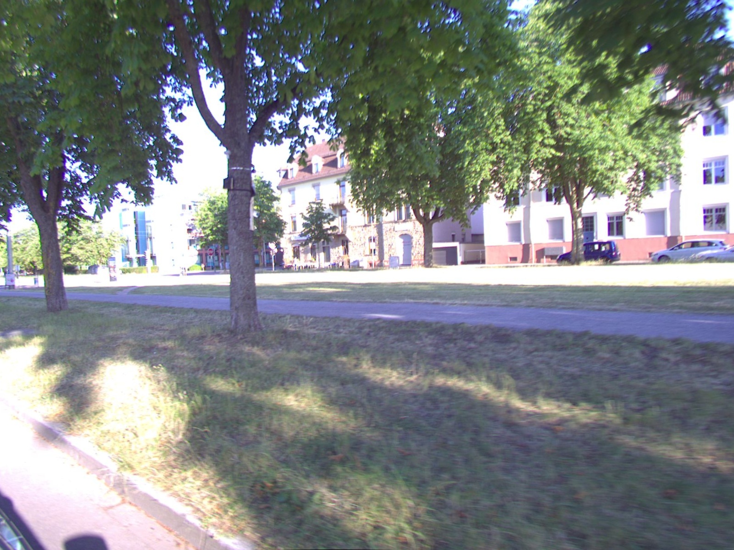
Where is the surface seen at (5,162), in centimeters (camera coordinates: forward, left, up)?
(1294, 1075, 325)

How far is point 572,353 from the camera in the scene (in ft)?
18.1

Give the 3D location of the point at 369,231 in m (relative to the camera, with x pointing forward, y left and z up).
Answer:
(53.50, -0.30, 4.98)

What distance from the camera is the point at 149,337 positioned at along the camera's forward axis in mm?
8358

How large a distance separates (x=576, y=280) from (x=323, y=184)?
139 ft

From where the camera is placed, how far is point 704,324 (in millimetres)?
6691

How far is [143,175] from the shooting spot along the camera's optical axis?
923 centimetres

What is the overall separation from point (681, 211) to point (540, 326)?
3550 cm

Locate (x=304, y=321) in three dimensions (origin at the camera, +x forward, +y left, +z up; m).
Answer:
(8.80, 1.22, -0.87)

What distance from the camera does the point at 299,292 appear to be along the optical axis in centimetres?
1808

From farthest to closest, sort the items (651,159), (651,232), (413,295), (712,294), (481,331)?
1. (651,232)
2. (651,159)
3. (413,295)
4. (712,294)
5. (481,331)

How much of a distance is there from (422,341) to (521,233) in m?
38.9

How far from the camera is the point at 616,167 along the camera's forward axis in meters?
24.5

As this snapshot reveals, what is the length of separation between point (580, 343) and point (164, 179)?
8194mm

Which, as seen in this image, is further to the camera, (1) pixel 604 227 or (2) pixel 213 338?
(1) pixel 604 227

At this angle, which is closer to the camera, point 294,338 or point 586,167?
point 294,338

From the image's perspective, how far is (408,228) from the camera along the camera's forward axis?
50.0m

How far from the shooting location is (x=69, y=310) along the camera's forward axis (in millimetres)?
13199

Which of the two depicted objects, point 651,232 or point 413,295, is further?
point 651,232

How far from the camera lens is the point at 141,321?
1093 cm

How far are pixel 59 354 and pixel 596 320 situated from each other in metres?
8.72

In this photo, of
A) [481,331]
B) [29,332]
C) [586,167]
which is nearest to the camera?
[481,331]

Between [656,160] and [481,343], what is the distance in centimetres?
2308
